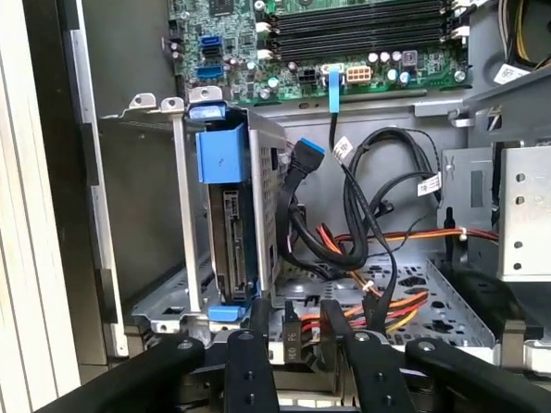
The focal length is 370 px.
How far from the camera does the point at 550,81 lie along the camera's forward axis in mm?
183

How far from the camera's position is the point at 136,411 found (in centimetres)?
8.5

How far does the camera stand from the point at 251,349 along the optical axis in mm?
104

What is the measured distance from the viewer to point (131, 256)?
236 millimetres

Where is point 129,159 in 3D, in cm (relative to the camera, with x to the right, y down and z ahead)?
(-10.0, -3.2, 24.9)

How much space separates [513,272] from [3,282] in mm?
495

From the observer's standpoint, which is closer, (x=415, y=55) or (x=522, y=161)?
(x=522, y=161)

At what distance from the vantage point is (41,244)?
0.40 m

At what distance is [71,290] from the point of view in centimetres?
19.5

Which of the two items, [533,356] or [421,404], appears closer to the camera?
[421,404]

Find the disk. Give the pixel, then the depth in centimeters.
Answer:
(229, 234), 19.9 centimeters

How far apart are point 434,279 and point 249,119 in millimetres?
199

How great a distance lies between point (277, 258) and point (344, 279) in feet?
0.28

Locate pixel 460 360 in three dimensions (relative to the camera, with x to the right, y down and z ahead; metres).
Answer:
(0.050, 0.042, 0.098)

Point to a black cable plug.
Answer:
[293, 342]

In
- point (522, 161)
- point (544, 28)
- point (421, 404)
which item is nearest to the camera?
point (421, 404)

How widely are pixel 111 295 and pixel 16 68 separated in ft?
1.03

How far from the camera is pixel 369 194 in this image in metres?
0.33

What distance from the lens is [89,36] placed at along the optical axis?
7.29 inches
